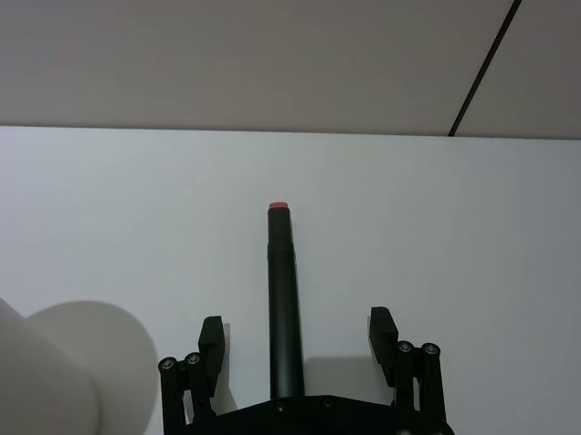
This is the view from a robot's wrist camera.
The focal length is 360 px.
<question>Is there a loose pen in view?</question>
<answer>yes</answer>
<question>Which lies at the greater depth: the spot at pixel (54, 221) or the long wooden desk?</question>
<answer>I can't spot any long wooden desk.</answer>
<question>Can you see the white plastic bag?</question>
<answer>no</answer>
